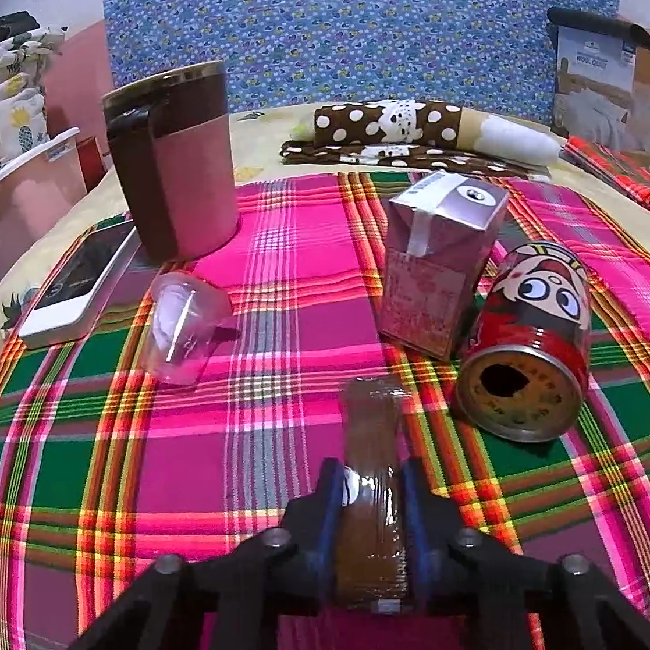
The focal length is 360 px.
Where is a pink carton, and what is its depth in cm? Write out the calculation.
Location: (436, 267)
Opposite edges: (384, 241), (479, 277)
Apparent size = √((479 − 384)² + (277 − 241)²) = 102 px
Real size ≈ 3.8 cm
Depth = focal length × real size ÷ apparent size = 360 × 3.8 ÷ 102 = 13.4 cm
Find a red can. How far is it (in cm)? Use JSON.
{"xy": [526, 348], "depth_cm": 10.7}
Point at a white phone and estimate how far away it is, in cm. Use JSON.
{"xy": [81, 284], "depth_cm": 18.7}
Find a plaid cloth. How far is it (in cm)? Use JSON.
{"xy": [84, 471], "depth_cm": 11.9}
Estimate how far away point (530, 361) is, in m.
0.11
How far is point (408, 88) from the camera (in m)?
0.95
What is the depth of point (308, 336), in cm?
17.3
